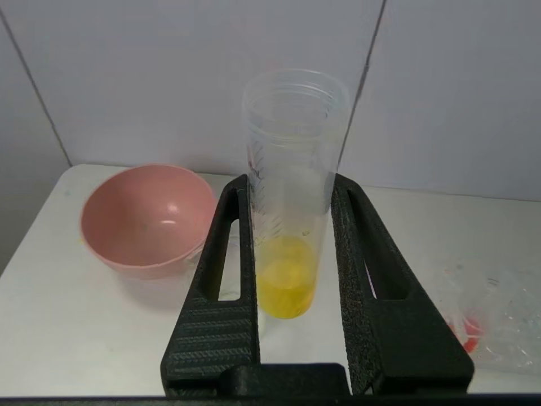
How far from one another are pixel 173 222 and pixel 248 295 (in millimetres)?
414

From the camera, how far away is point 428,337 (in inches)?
2.74

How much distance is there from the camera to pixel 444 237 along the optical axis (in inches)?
19.83

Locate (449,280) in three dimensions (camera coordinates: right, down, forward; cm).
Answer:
(22.2, 9.6, 45.6)

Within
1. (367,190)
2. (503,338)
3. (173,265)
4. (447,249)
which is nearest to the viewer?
(173,265)

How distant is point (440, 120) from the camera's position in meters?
0.457

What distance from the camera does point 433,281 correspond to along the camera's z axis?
45.6 centimetres

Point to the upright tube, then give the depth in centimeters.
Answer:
[285,277], 13.5 centimeters

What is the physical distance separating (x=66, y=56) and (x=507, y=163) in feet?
1.904

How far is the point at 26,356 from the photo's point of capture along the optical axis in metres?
0.370

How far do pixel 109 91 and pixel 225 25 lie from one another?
17.3 cm

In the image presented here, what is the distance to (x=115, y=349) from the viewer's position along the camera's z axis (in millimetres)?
381

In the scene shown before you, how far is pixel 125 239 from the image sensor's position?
447 millimetres

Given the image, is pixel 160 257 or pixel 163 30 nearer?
pixel 163 30

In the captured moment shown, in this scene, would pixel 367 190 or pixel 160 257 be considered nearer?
pixel 160 257

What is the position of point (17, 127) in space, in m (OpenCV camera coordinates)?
(-0.354, -0.105, 0.495)

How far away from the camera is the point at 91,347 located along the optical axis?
1.247 feet

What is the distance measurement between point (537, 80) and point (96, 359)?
1.865 ft
